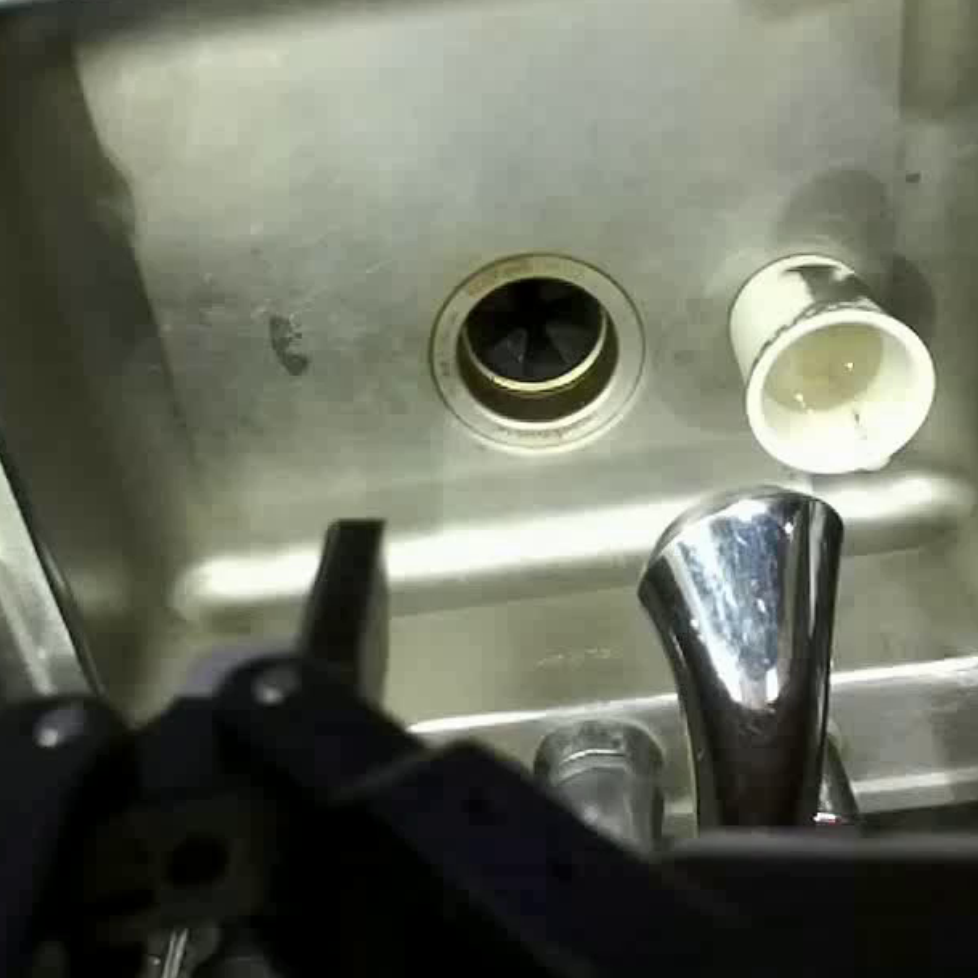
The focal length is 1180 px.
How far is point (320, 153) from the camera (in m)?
0.57
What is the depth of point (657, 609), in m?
0.33
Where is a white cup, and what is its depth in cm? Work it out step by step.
Pixel: (834, 362)
Edge pixels: (739, 292), (900, 449)
Span in pixels = √((900 - 739)² + (449 - 292)²) = 225 px
Physical span ≈ 11.4 cm
Distance from the camera = focal length × physical span / span in pixels = 1180 × 11.4 / 225 = 59.8 cm
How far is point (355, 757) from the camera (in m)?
0.10
